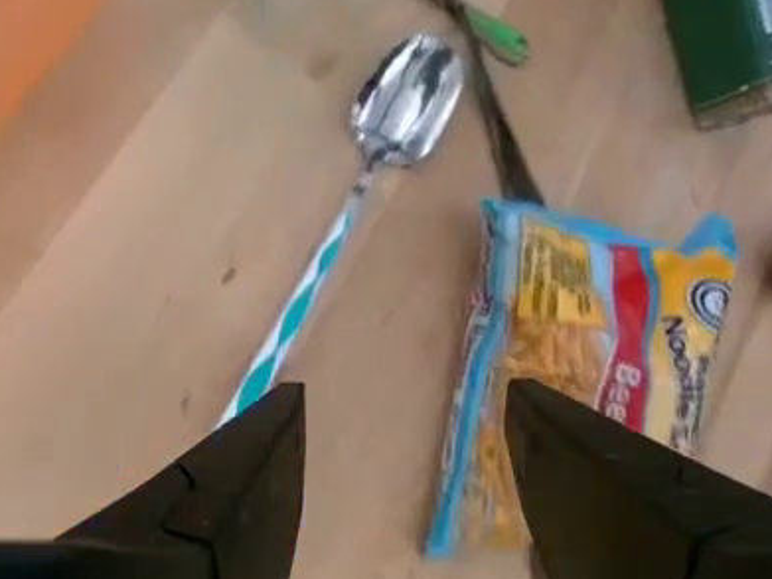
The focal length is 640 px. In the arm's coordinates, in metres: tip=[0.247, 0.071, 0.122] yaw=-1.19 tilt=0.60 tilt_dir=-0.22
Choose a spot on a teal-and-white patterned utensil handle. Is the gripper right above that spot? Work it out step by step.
Teal-and-white patterned utensil handle: at (265, 368)
Where the gripper would land: (243, 389)
Gap right in the image: about 0.007 m
Gap up in the image: about 0.007 m
Image right, in the arm's axes = (cos(yaw), sin(yaw)) = (cos(-1.19), sin(-1.19)) = (0.372, -0.928)
Image up, in the arm's axes = (-sin(yaw), cos(yaw)) = (0.928, 0.372)
Move = gap right * image right + gap up * image up = 0.007 * (0.372, -0.928) + 0.007 * (0.928, 0.372) = (0.009, -0.004) m
Target = tip + move = (0.247, 0.071) + (0.009, -0.004) = (0.256, 0.067) m
Length of the move = sqrt(0.009^2 + (-0.004)^2) = 0.010 m
Lined up (within 0.02 m)? 0.010 < 0.02, so yes
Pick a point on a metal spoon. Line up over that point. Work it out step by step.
Metal spoon: at (409, 93)
Where the gripper would land: (243, 389)
Gap right in the image: about 0.061 m
Gap up in the image: about 0.115 m
Image right, in the arm's axes = (cos(yaw), sin(yaw)) = (cos(-1.19), sin(-1.19)) = (0.372, -0.928)
Image up, in the arm's axes = (-sin(yaw), cos(yaw)) = (0.928, 0.372)
Move = gap right * image right + gap up * image up = 0.061 * (0.372, -0.928) + 0.115 * (0.928, 0.372) = (0.129, -0.014) m
Target = tip + move = (0.247, 0.071) + (0.129, -0.014) = (0.376, 0.057) m
Length of the move = sqrt(0.129^2 + (-0.014)^2) = 0.130 m
Lined up to begin with (within 0.02 m)? 0.130 >= 0.02, so no
